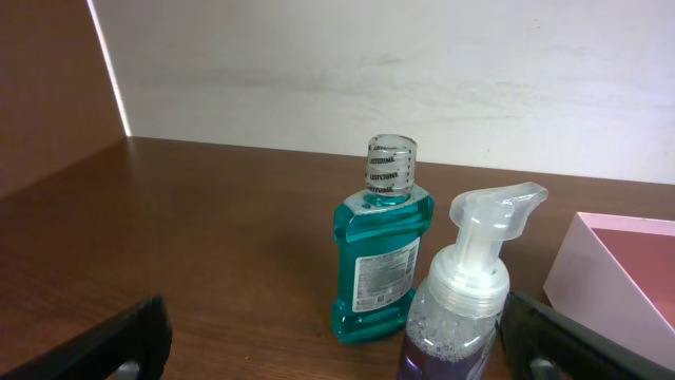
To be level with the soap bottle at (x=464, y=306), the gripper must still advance six centimetres.
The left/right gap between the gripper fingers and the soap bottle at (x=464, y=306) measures six centimetres right.
